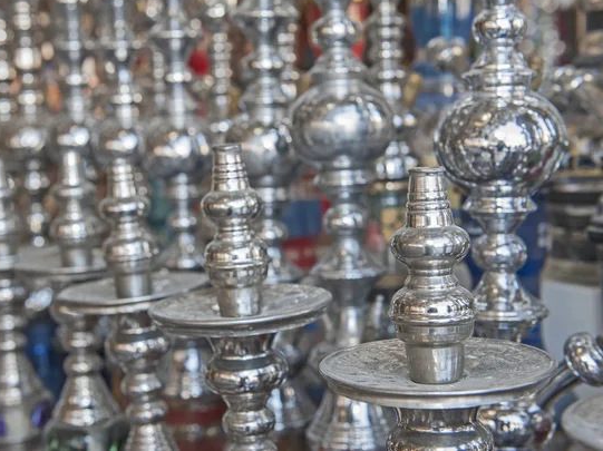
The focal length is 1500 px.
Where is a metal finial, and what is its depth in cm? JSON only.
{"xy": [430, 283], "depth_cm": 84.2}
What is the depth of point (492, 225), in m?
0.98
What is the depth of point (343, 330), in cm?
107.7
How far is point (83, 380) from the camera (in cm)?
114.8
